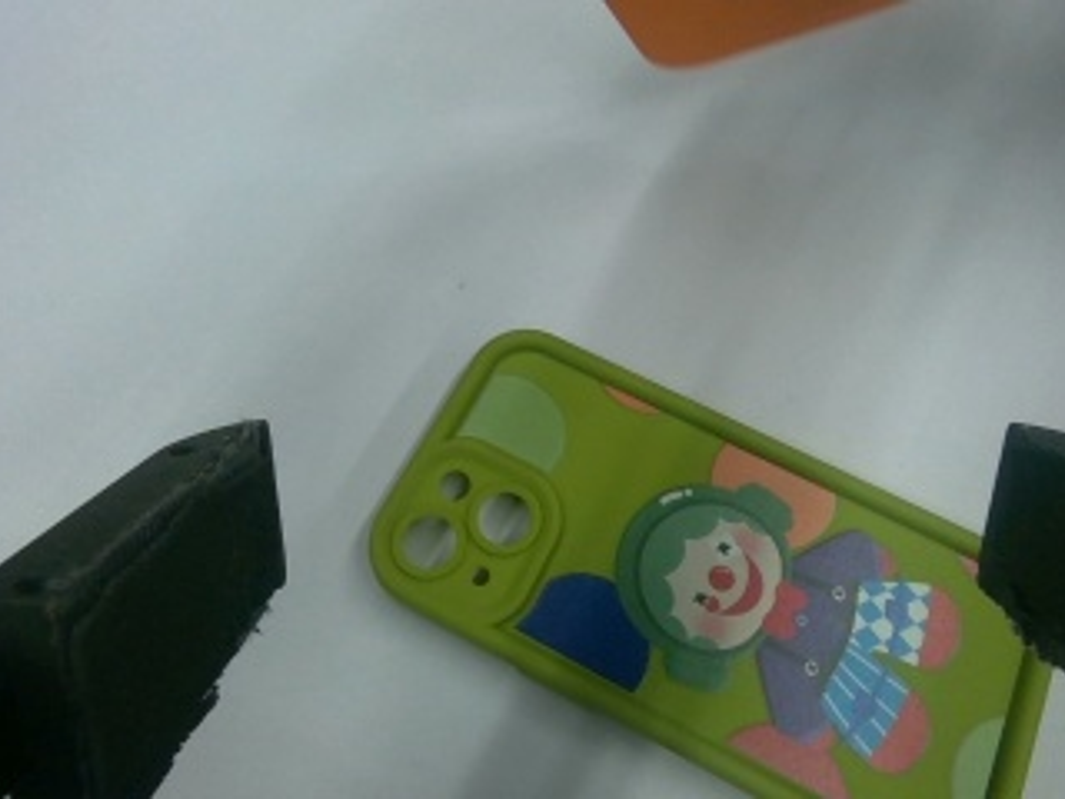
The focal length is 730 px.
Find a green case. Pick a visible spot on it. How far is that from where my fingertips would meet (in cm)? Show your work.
Where the fingertips would meet: pixel (627, 447), depth ≈ 11.4 cm
Green case: pixel (733, 597), depth ≈ 16.5 cm
Ahead = object depth − fingertip depth = 16.5 − 11.4 = 5.1 cm
Right of the fingertips ≈ 2.9 cm
Down from the fingertips ≈ 3.8 cm
Total distance = √(ahead² + right² + down²) = √(5.1² + 2.9² + 3.8²) = 7.0 cm
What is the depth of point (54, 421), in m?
0.193
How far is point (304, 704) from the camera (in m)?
0.167
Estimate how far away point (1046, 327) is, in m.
0.203
